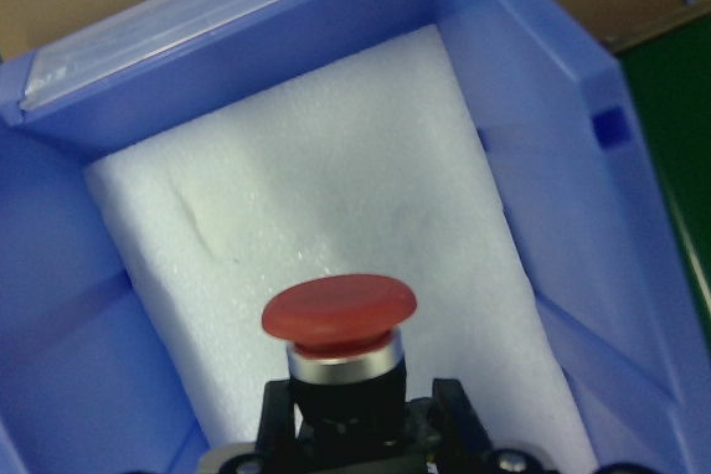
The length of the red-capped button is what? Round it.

0.04m

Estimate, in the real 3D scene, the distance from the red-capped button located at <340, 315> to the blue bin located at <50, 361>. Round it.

0.12m

